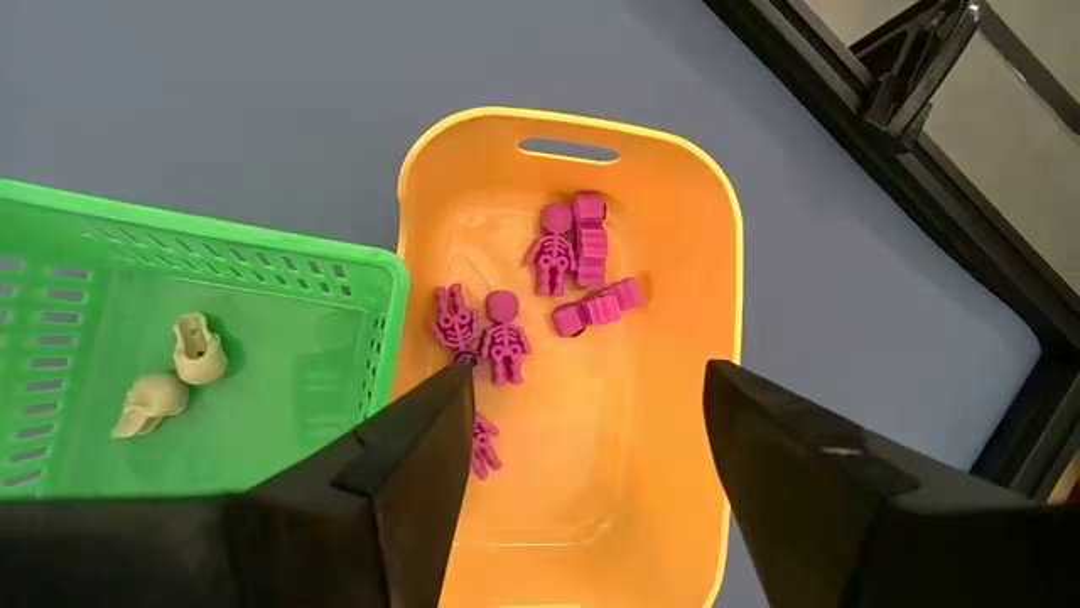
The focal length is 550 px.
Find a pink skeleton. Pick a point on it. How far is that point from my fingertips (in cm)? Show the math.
Where the fingertips would meet: pixel (590, 394), depth ~ 10.9 cm
Pink skeleton: pixel (503, 343), depth ~ 19.8 cm
Forward = object depth - fingertip depth = 19.8 - 10.9 = 8.9 cm
Right of the fingertips ~ -2.2 cm
Down from the fingertips ~ -0.3 cm
Distance = sqrt(forward**2 + right**2 + down**2) = sqrt(8.9**2 + (-2.2)**2 + (-0.3)**2) = 9.2 cm
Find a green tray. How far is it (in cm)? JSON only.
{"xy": [113, 267], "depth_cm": 17.7}
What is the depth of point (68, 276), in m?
0.164
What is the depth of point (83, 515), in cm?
3.6
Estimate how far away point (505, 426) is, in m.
0.205
